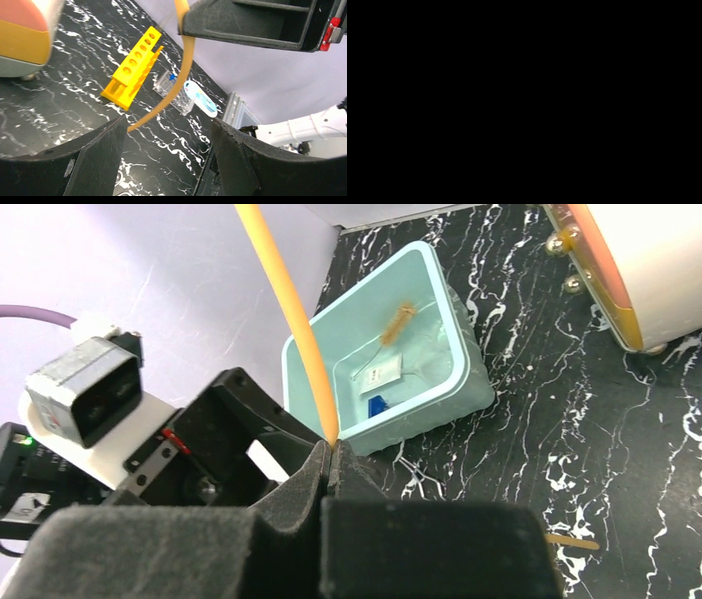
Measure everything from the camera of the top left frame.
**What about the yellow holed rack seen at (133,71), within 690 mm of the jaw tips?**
Yep

